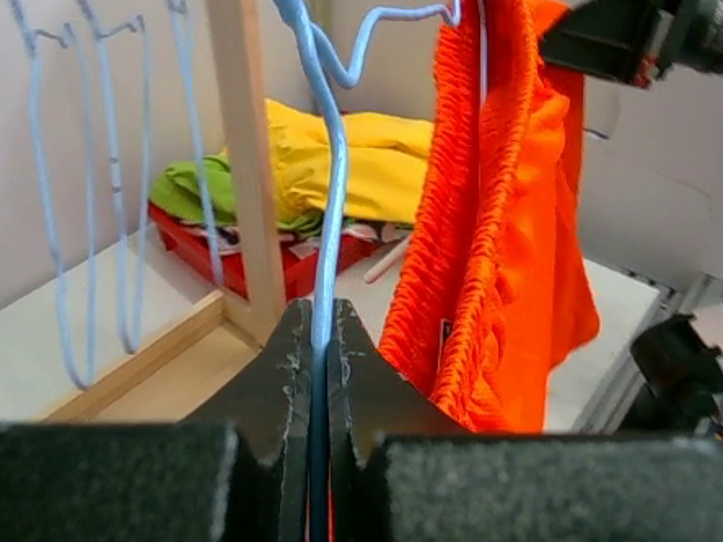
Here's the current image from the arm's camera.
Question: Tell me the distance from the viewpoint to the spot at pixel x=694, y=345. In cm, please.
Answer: Around 64.5 centimeters

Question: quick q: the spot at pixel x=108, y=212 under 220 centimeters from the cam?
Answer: Yes

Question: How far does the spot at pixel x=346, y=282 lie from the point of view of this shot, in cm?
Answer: Around 91.2 centimeters

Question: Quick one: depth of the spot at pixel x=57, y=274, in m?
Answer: Around 0.930 meters

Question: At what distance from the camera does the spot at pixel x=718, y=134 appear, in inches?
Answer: Around 33.2 inches

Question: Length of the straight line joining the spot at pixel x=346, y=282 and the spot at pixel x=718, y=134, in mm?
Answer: Around 534 millimeters

